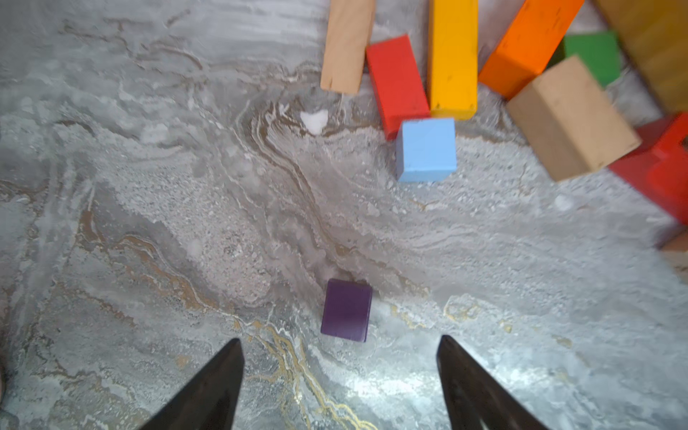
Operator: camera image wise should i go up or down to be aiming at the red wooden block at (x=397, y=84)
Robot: up
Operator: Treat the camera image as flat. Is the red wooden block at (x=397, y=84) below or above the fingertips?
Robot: above
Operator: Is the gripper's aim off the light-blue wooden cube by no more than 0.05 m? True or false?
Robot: false
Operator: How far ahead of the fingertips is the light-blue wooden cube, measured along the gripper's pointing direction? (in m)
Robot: 0.081 m
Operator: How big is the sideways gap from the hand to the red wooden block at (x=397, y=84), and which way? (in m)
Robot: right: 0.038 m
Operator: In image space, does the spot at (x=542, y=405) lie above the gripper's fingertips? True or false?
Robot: false
